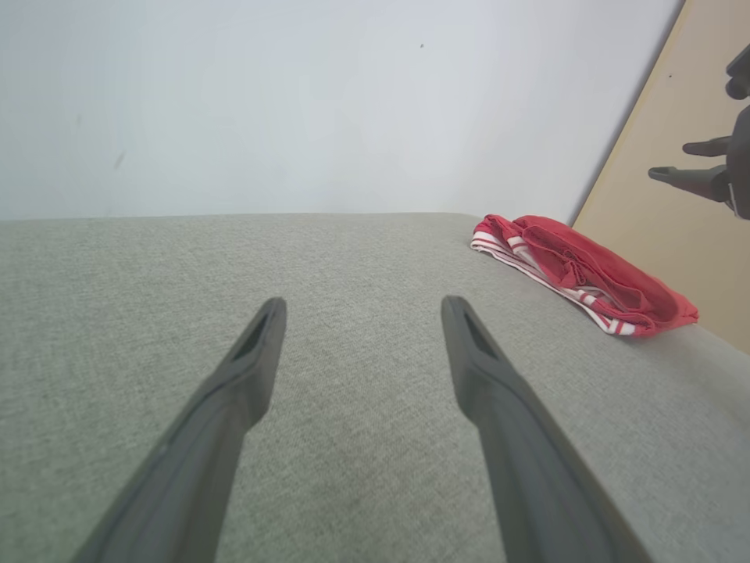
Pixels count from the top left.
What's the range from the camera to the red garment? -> The red garment has a depth from the camera of 29.7cm.
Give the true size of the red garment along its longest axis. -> The longest visible dimension of the red garment is 18.2cm.
